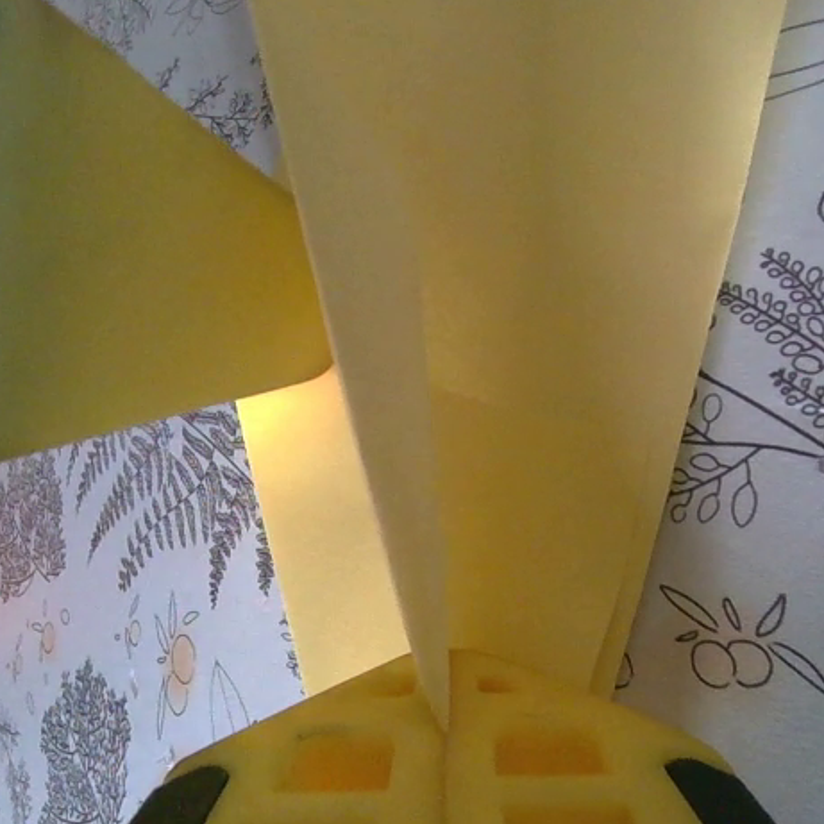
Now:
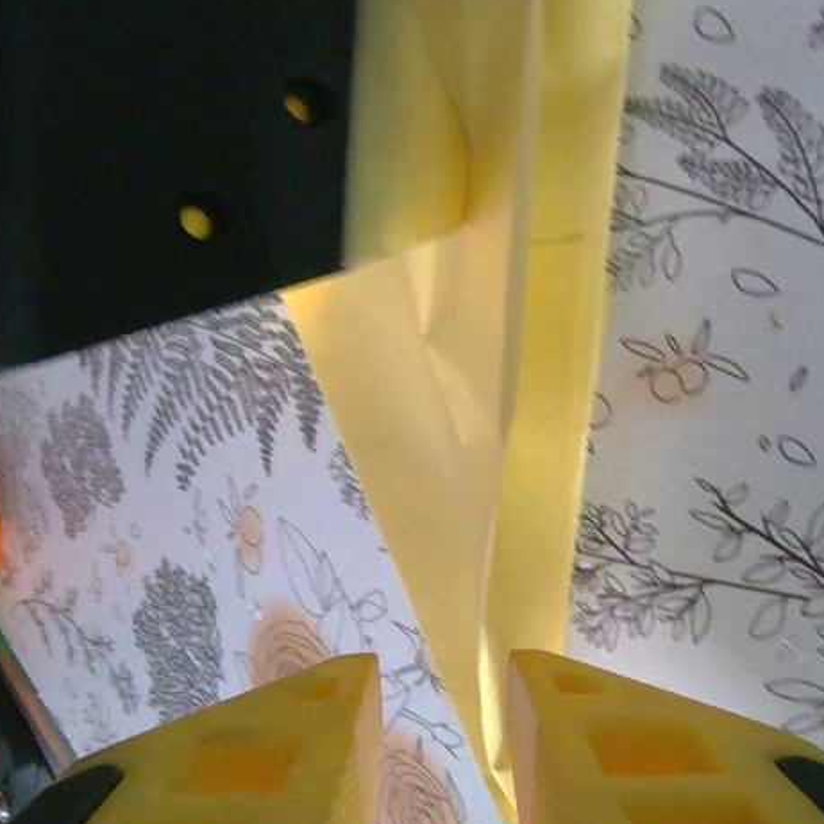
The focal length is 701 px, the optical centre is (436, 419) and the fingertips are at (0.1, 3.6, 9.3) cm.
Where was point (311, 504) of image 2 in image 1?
[252, 658]
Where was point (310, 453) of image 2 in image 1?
[262, 596]
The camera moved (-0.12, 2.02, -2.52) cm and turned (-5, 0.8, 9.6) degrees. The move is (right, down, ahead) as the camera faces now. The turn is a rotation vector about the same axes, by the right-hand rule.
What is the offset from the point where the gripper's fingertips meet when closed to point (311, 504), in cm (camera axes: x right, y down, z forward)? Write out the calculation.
In image 1: (252, 658)
Lens distortion: small
Without the rotation = (252, 658) rotated by (5, -0.8, -9.6) degrees = (283, 620)
Shift in y = 620 - 504 = 116 px
Pixels from centre = 620 - 419 = 201 px
Depth = (focal length * move down - pixels from centre * move ahead) / shift = (701 * 2.02 - 201 * (-2.52)) / 116 = (1416.02 - (-506.52)) / 116 = 1922.54 / 116 = 16.6 cm
Right of the camera = (x - centre x) * depth / focal length = (311 - 436) * 16.6 / 701 = -3.0 cm
Down from the camera = (y - centre y) * depth / focal length = (504 - 419) * 16.6 / 701 = 2.0 cm
Offset = (right, down, depth) - fingertips = (-3.0, 2.0, 16.6) - (0.1, 3.6, 9.3) = (-3.1, -1.6, 7.3) cm
Between the fingers? no
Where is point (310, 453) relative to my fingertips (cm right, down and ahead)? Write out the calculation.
In image 1: (262, 596)
Lens distortion: small
Without the rotation = (262, 596) rotated by (5, -0.8, -9.6) degrees = (282, 560)
Shift in y = 560 - 453 = 107 px
Pixels from centre = 560 - 419 = 141 px
Depth = (focal length * move down - pixels from centre * move ahead) / shift = (701 * 2.02 - 141 * (-2.52)) / 107 = (1416.02 - (-355.32)) / 107 = 1771.34 / 107 = 16.6 cm
Right of the camera = (x - centre x) * depth / focal length = (310 - 436) * 16.6 / 701 = -3.0 cm
Down from the camera = (y - centre y) * depth / focal length = (453 - 419) * 16.6 / 701 = 0.8 cm
Offset = (right, down, depth) - fingertips = (-3.0, 0.8, 16.6) - (0.1, 3.6, 9.3) = (-3.1, -2.8, 7.3) cm
Between the fingers? no
